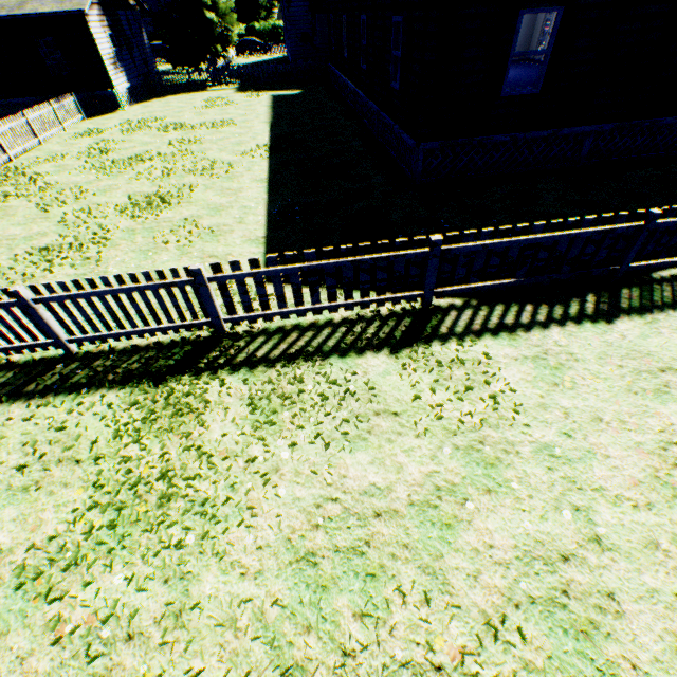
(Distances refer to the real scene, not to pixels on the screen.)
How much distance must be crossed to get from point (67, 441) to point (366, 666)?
4313 mm

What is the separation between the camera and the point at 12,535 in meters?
3.62

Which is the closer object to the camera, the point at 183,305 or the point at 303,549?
the point at 303,549

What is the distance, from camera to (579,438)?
4039mm

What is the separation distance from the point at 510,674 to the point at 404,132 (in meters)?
11.4

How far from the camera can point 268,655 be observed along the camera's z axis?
2756mm

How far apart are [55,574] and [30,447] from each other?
5.98 feet

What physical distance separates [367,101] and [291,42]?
17.5 metres

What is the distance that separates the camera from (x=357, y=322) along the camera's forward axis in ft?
18.9

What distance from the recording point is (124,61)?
853 inches

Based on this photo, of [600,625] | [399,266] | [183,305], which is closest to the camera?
[600,625]

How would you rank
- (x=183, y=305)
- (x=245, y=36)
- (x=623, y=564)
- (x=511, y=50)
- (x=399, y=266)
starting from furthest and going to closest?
(x=245, y=36)
(x=511, y=50)
(x=183, y=305)
(x=399, y=266)
(x=623, y=564)

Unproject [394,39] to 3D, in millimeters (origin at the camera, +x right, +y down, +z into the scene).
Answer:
(1628, -8759, 9922)

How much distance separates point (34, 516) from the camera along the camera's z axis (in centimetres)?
375

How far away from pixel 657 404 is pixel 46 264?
11569 millimetres

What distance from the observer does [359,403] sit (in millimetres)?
4570

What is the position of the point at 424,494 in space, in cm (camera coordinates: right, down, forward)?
(94, 170, 368)

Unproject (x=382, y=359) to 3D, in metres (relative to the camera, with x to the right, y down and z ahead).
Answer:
(0.66, 0.31, 5.12)

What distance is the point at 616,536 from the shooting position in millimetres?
3299

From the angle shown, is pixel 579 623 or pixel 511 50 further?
pixel 511 50

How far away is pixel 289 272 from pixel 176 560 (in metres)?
3.75

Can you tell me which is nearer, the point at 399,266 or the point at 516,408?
the point at 516,408

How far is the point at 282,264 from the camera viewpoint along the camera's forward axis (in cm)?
718
